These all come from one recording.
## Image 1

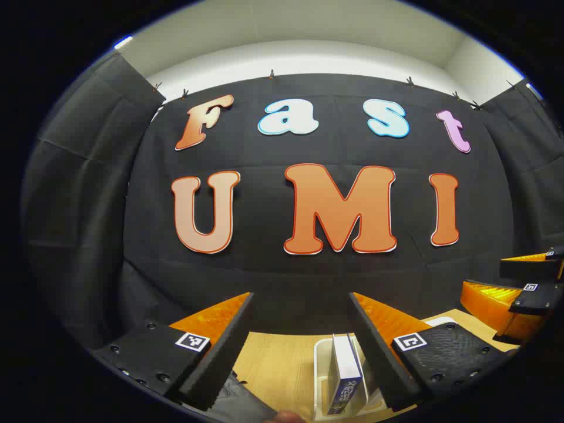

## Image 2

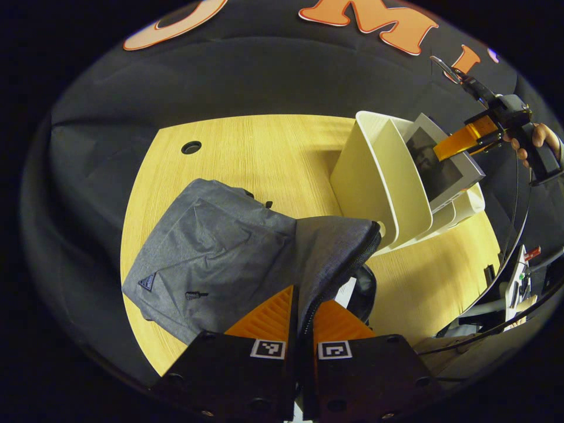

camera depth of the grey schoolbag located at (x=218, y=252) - 27.9 cm.
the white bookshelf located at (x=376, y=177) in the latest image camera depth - 24.6 cm.
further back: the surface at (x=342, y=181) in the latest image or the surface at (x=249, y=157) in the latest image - The surface at (x=249, y=157) in the latest image.
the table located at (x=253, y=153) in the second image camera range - 42.9 cm.
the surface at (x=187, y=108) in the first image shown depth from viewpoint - 61.2 cm.
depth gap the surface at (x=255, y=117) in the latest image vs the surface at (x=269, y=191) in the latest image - 11.8 cm.
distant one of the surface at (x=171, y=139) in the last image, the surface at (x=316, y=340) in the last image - The surface at (x=171, y=139) in the last image.
